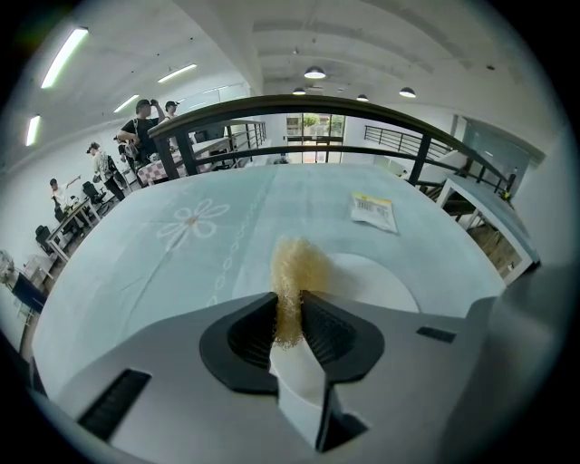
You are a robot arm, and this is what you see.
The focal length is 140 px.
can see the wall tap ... N.
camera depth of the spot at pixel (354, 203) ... 257 millimeters.
